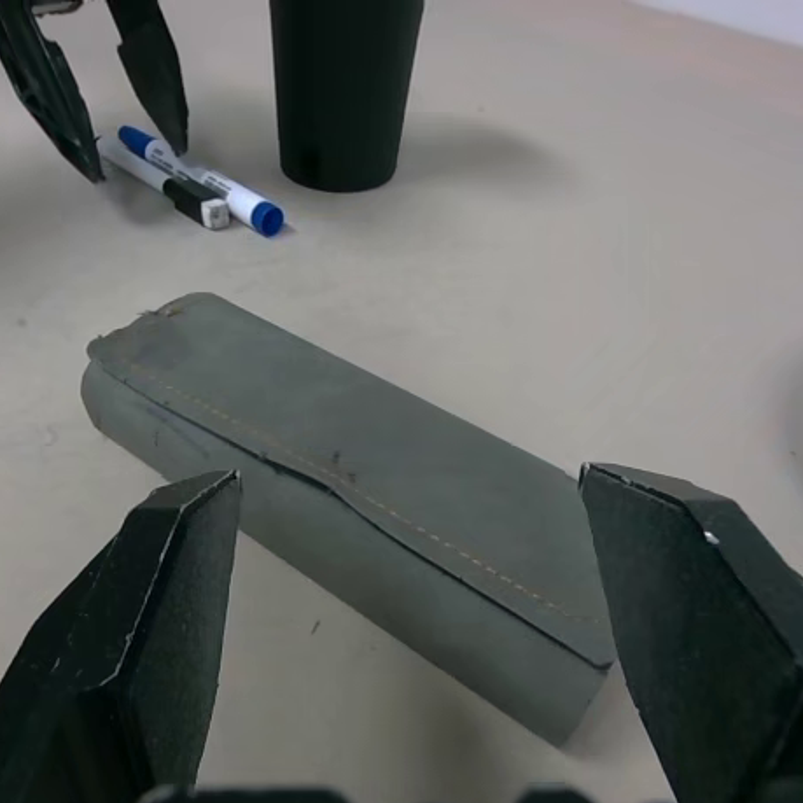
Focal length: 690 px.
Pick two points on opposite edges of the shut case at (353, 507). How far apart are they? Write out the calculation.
True size: about 5.5 cm
Edge pixels: (306, 575), (426, 402)
Size in pixels = sqrt((426 - 306)^2 + (575 - 402)^2) = 211 px
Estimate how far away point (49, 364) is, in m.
0.227
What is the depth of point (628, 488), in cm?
8.9
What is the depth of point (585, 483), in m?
0.106
